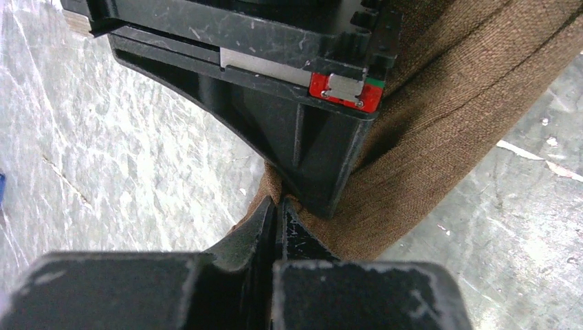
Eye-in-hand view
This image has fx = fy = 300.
Estimate the distance between the camera and the point at (391, 185). Reply in plain English. The camera sees the point at (391, 185) at a depth of 0.145 m.
Distance of the point at (233, 180) relative to the point at (383, 159)? Reply in plain English. The point at (383, 159) and the point at (233, 180) are 0.110 m apart.
How far from the camera would you say the point at (233, 180) is? Reply in plain English. The point at (233, 180) appears at a camera distance of 0.210 m.
